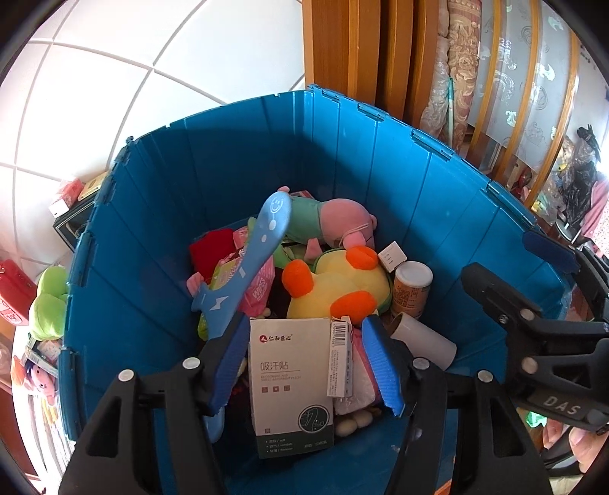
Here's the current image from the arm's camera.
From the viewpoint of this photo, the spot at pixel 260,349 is 7.3 inches away.
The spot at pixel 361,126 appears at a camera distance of 12.3 inches.
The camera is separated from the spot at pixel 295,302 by 10.4 inches.
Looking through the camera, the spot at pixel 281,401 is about 7.0 inches away.
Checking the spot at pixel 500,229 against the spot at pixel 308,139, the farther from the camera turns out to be the spot at pixel 308,139.
